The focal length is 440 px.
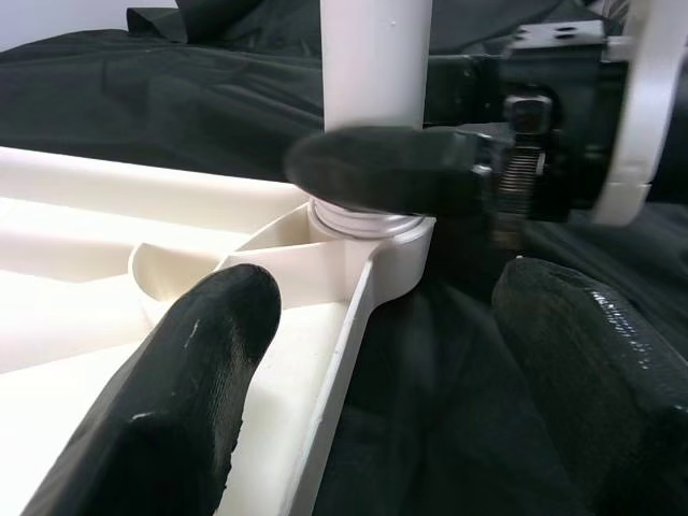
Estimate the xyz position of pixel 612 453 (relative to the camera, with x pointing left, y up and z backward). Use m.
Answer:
(-0.037, -0.028, -0.061)

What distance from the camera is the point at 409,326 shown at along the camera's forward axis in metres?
0.193

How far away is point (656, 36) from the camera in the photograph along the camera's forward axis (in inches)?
4.30

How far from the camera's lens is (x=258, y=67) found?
39.8 cm

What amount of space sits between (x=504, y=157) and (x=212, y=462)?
0.347ft

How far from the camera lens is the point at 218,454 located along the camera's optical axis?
0.214ft

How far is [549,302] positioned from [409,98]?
9.6cm

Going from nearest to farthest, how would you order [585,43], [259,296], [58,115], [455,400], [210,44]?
[259,296], [585,43], [455,400], [58,115], [210,44]

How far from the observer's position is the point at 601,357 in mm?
63

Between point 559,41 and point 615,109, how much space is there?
26 millimetres

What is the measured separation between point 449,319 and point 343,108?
0.103 m

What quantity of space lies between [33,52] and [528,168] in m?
0.464

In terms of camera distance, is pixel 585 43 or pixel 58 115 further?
pixel 58 115

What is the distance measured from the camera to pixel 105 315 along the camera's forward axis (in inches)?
6.30

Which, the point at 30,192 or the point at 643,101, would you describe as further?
the point at 30,192

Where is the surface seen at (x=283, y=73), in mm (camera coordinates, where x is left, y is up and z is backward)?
(56, 161, -388)

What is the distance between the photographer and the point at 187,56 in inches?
16.15

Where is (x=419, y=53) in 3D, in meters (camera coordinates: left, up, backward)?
(-0.024, 0.066, -0.143)

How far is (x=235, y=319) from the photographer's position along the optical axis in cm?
7.8

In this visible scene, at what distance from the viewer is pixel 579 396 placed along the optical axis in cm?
6.7

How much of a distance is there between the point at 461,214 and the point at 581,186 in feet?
0.116

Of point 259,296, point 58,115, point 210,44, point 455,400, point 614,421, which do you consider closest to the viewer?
point 614,421

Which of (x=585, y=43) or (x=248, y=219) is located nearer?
(x=585, y=43)
